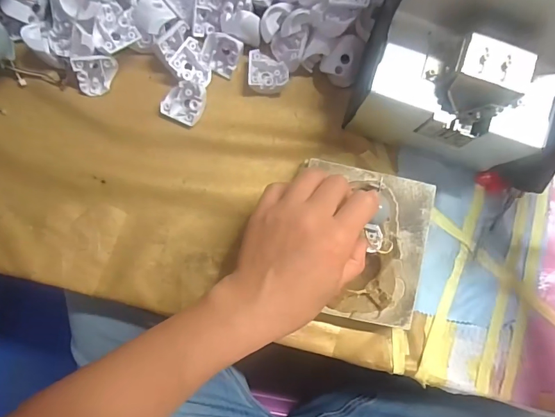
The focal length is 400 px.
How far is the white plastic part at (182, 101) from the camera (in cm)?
32.1
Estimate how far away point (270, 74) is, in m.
0.33
